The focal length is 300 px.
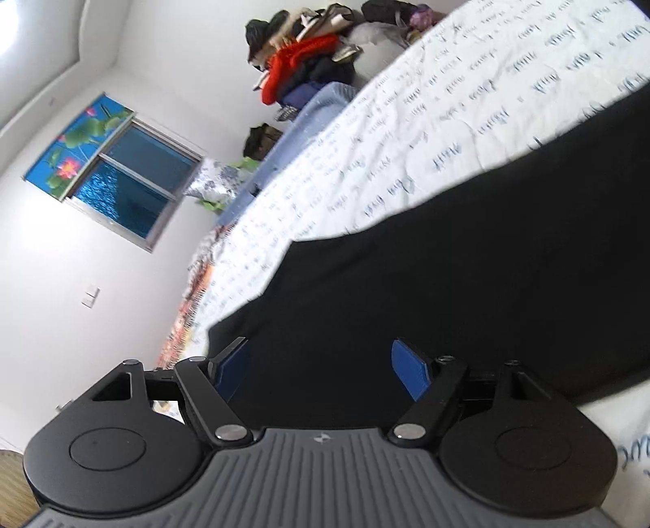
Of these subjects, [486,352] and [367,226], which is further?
[367,226]

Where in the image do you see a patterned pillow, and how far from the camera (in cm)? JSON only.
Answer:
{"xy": [215, 183], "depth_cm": 239.3}

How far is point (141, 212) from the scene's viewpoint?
88.99 inches

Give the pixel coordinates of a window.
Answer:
[122, 175]

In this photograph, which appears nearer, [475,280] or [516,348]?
[516,348]

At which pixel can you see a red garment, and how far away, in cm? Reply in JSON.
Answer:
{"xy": [280, 66], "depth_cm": 154.8}

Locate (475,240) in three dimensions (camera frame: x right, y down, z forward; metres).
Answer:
(0.092, -0.020, 0.167)

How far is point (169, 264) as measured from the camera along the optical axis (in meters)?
2.28

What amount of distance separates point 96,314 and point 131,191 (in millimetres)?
1124

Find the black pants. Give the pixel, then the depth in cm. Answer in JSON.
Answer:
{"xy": [447, 260], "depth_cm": 18.1}

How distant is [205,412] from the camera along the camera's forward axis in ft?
0.20

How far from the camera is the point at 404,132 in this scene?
1.101ft

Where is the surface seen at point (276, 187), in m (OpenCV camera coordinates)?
(-0.127, -0.233, 0.801)

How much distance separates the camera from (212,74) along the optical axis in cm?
228.8

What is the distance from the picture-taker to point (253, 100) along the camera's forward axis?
8.260ft

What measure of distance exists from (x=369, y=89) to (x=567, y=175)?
54.7 centimetres

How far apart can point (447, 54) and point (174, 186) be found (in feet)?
8.84

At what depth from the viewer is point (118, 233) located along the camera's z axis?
210.5cm

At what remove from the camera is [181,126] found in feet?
8.45

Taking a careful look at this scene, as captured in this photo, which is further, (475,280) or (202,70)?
(202,70)

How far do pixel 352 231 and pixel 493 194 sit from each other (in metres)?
0.17
